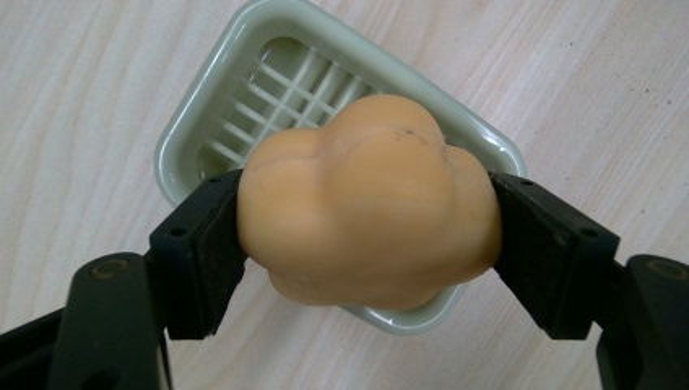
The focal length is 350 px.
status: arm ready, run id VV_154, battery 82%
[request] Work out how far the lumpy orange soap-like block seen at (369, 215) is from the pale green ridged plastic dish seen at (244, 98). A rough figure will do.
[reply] Around 9 centimetres.
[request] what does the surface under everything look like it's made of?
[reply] light wood or wood-look laminate
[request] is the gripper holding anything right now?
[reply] Yes, it has a lumpy orange-tan object between its two black fingers.
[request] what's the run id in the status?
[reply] VV_154
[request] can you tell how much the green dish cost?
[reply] No, I can't tell its price from a photo.
